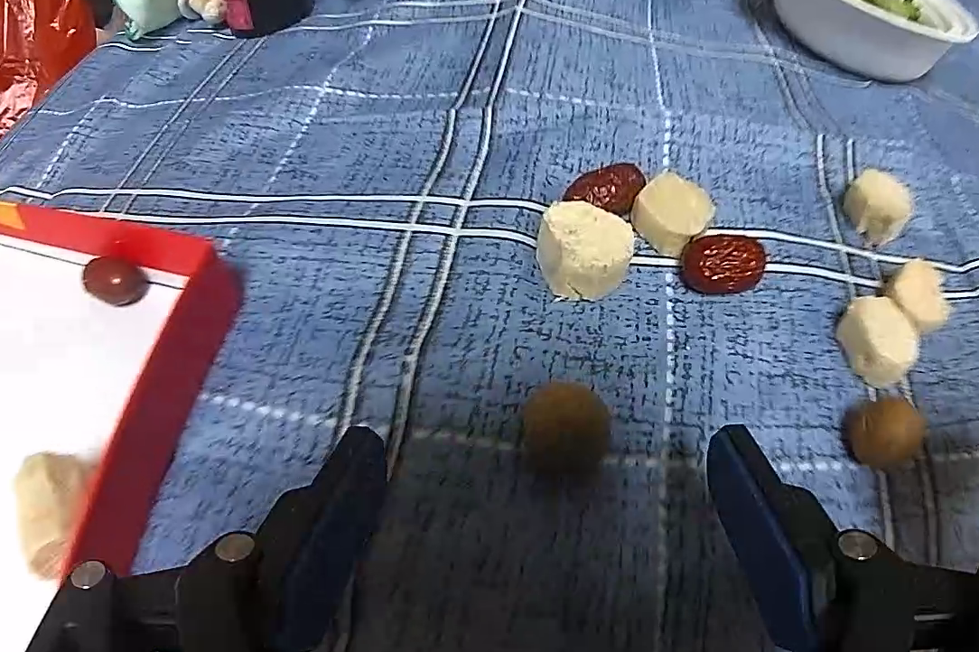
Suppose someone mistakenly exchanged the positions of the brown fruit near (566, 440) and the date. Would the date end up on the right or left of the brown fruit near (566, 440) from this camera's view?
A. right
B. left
A. right
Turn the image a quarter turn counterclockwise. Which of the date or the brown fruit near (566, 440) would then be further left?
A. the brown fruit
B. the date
B. the date
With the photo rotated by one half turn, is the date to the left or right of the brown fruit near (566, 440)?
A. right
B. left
A. right
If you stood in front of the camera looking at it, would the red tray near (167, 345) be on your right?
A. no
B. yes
B. yes
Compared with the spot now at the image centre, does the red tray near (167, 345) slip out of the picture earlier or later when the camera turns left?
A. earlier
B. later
B. later
